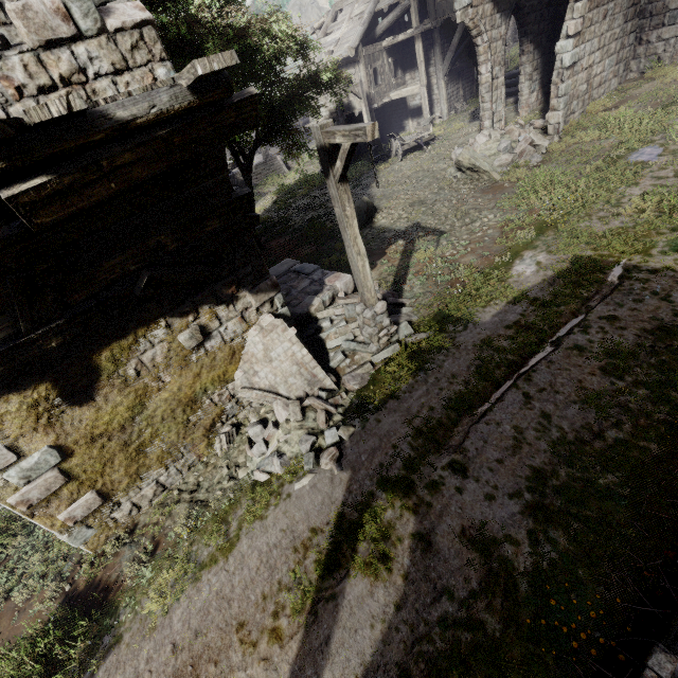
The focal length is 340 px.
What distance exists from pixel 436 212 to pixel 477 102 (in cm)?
1738

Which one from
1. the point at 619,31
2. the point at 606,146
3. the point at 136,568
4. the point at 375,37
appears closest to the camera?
the point at 136,568

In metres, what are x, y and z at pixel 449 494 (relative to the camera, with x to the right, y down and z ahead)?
(1.69, 2.37, 5.17)

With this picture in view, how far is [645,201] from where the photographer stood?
812 cm

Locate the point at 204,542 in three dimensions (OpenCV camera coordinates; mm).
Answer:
(-2370, 3607, 5996)

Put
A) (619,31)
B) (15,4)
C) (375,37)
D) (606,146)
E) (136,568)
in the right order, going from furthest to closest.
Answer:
1. (375,37)
2. (619,31)
3. (606,146)
4. (136,568)
5. (15,4)

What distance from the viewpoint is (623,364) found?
18.3 ft

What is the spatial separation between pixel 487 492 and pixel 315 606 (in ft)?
9.61

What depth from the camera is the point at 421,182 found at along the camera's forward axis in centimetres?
1519

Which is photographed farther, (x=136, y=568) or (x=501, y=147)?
(x=501, y=147)

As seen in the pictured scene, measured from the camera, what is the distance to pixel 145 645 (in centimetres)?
513

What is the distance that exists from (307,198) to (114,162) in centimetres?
1849

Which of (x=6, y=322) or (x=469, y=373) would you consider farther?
(x=469, y=373)

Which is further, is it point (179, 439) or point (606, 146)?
point (606, 146)

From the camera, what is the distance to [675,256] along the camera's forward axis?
22.5ft

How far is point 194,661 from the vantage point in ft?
15.6

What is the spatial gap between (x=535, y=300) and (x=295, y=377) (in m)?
5.54

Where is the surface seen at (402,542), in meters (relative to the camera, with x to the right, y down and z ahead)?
(0.91, 2.95, 4.91)

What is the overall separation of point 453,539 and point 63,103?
649 centimetres

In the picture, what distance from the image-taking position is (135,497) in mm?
6922

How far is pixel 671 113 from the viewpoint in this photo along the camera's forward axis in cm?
1055

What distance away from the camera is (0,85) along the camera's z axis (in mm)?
4188

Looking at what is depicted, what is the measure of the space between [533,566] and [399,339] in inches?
192
